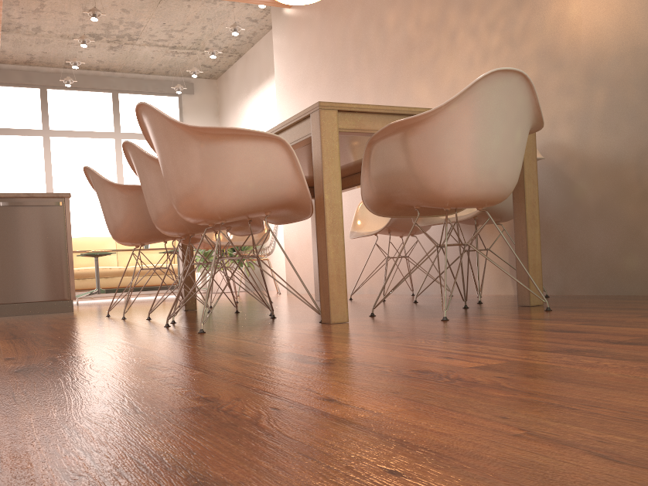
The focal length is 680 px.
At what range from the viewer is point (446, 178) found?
2.49 m

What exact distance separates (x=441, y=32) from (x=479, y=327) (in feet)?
10.3

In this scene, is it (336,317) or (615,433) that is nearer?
(615,433)

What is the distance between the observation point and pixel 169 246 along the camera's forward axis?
9324 mm

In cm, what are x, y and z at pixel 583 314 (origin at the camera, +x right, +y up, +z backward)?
(87, -24, -232)

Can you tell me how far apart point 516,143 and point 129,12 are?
22.4 feet

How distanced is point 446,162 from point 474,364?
1308 mm

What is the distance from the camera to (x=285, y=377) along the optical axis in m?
1.23

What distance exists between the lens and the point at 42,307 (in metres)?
4.96

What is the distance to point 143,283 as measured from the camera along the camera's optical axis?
851 cm

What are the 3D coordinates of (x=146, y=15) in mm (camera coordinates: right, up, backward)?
(-2127, 2723, -8310)

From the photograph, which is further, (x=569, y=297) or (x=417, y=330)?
(x=569, y=297)

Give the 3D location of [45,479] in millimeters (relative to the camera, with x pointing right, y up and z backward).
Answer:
(-270, -229, -636)

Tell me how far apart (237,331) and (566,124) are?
2.30m

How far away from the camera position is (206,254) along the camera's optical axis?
988 cm

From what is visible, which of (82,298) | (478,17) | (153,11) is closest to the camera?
(478,17)

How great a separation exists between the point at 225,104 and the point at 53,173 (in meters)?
2.80

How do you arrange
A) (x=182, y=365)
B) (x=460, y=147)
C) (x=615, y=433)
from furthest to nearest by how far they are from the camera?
(x=460, y=147) > (x=182, y=365) > (x=615, y=433)

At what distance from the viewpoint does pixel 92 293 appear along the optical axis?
24.0ft

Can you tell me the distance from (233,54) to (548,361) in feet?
30.6

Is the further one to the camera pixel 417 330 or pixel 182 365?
pixel 417 330

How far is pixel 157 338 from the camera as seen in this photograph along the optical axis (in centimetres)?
222

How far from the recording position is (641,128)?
334 centimetres
